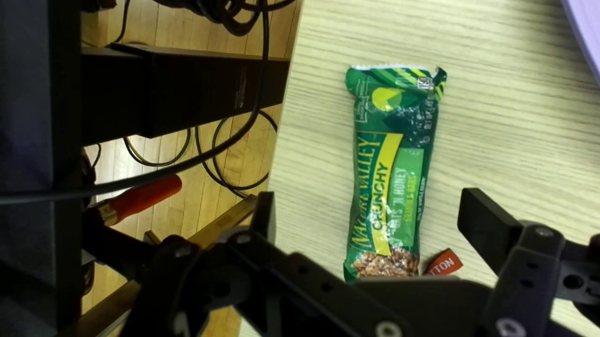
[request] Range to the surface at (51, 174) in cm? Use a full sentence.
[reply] The camera sees the surface at (51, 174) at a depth of 15.0 centimeters.
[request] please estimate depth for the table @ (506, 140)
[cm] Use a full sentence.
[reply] The z-distance from the camera to the table @ (506, 140) is 17.8 centimeters.
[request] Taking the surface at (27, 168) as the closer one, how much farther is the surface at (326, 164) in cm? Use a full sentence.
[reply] How much farther the surface at (326, 164) is than the surface at (27, 168) from the camera: 5.6 centimeters.
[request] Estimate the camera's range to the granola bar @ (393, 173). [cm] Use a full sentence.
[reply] Measured from the camera, the granola bar @ (393, 173) is 17.3 centimeters away.
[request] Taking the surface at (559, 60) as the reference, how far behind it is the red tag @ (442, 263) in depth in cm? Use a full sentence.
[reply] Behind the surface at (559, 60), at a greater camera distance, sits the red tag @ (442, 263), by 3.8 centimeters.
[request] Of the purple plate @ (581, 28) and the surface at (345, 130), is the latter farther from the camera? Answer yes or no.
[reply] Yes.
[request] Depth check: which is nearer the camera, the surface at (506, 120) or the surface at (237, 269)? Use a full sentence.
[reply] In the comparison between the surface at (506, 120) and the surface at (237, 269), the closer to the camera is the surface at (237, 269).
